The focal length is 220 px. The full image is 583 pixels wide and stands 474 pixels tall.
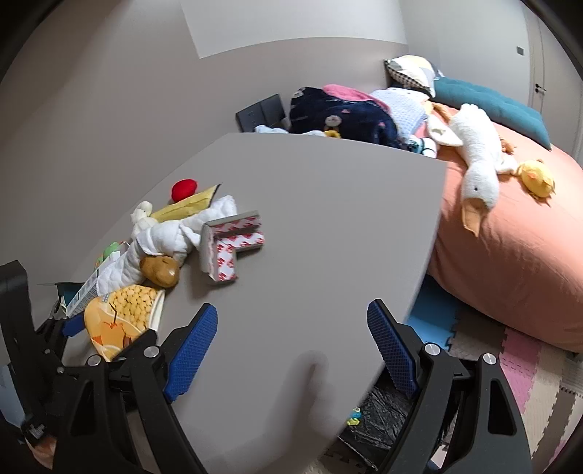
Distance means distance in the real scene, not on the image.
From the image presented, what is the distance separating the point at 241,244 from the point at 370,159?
0.697ft

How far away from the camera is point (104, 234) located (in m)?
0.341

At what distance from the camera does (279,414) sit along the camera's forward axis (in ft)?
0.398

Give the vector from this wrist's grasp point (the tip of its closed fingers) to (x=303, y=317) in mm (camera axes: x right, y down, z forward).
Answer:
(8, 18, 38)

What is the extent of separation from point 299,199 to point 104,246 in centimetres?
37.5

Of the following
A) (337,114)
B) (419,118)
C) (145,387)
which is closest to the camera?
(145,387)

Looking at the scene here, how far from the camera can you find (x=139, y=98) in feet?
0.955

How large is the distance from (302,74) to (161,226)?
71.4 centimetres

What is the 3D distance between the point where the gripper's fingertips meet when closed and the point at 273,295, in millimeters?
58

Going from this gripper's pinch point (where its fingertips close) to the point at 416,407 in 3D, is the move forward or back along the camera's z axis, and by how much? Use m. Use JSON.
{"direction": "back", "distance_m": 0.082}

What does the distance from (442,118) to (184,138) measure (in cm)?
135.6

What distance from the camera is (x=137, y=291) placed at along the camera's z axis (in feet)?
0.603

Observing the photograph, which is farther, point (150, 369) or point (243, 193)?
point (243, 193)

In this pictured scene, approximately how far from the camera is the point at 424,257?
6.85 inches

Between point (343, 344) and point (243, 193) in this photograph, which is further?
point (243, 193)

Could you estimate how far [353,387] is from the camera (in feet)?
0.409

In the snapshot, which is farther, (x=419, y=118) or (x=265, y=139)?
(x=419, y=118)

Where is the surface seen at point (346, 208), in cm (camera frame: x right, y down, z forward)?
(5.8, -4.0, 23.2)

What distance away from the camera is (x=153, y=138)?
1.183ft

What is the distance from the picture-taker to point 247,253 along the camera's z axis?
0.221 meters

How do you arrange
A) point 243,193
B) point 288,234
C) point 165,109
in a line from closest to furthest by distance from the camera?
point 288,234 < point 243,193 < point 165,109

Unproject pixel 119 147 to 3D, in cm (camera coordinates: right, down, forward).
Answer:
(-33.7, -19.2, 30.8)

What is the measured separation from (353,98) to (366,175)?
16.67 inches

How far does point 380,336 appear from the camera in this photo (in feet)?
0.317

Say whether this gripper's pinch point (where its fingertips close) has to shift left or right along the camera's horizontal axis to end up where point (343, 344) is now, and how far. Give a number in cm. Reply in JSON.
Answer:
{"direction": "right", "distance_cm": 3.6}

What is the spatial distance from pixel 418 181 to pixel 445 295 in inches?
33.25

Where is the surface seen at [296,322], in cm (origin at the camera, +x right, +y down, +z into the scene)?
(0.3, 5.9, 16.5)
